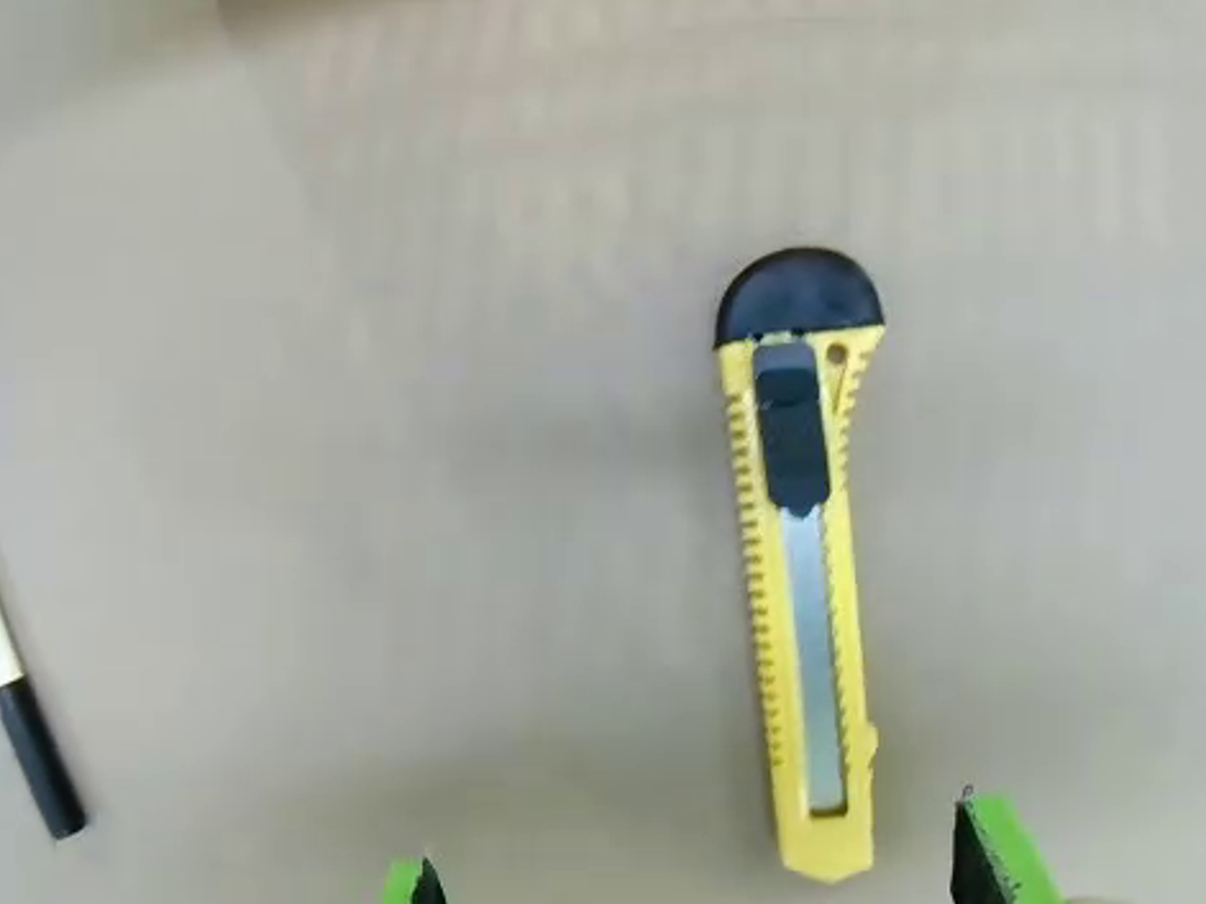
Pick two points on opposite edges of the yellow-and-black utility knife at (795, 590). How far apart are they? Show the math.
Actual span ≈ 14.3 cm
Edge pixels: (792, 868), (799, 249)
Apparent span = √((799 - 792)² + (868 - 249)²) = 619 px
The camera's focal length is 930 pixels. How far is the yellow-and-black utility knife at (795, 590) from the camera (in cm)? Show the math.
Distance from the camera = focal length · actual span / apparent span = 930 · 14.3 / 619 = 21.5 cm
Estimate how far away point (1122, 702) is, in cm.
20.6
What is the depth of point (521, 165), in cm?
20.4
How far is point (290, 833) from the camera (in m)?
0.235
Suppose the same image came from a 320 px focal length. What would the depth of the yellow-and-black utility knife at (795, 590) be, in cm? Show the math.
Distance from the camera = focal length · actual span / apparent span = 320 · 14.3 / 619 = 7.4 cm
